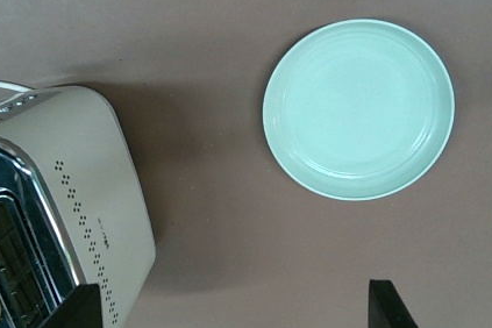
To centre the toaster in the shot, which way should the camera pan, right or left? Return JSON. Answer: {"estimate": "left"}
Suppose I mirror this picture across its horizontal axis. Would the toaster then appear on the right or left? Return JSON. Answer: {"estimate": "left"}
If the gripper is at the image centre, which way, right or left, must it move in the image to reach the mint-green plate at [359, 99]? Return JSON. Answer: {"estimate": "right"}
